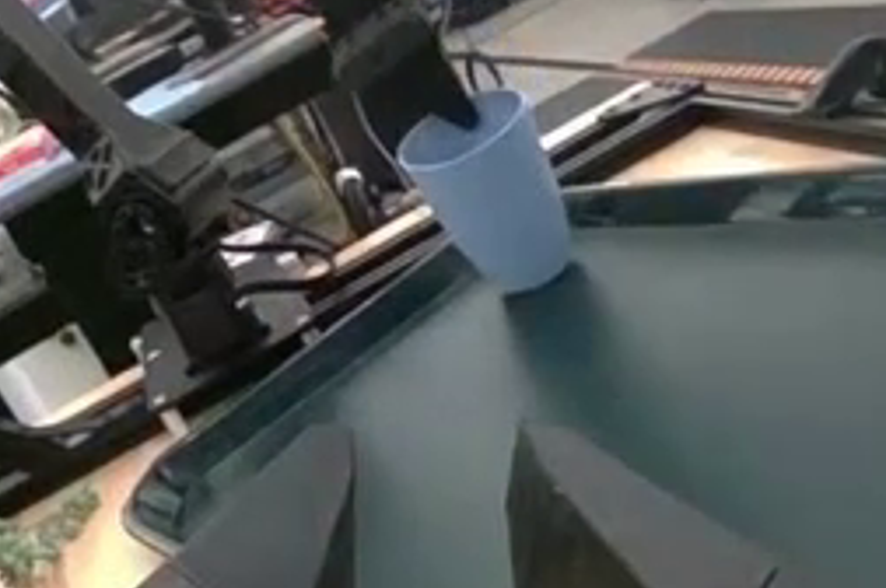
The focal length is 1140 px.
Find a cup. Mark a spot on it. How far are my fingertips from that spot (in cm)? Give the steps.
Where the fingertips would meet: pixel (429, 468), depth ≈ 10.9 cm
Cup: pixel (478, 169), depth ≈ 62.8 cm
Ahead = object depth - fingertip depth = 62.8 - 10.9 = 51.9 cm
Right of the fingertips ≈ 7.7 cm
Down from the fingertips ≈ -7.7 cm
Distance = √(ahead² + right² + down²) = √(51.9² + 7.7² + (-7.7)²) = 53.0 cm
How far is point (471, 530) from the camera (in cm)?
48.0
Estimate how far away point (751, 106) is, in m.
0.702
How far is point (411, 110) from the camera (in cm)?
63.8
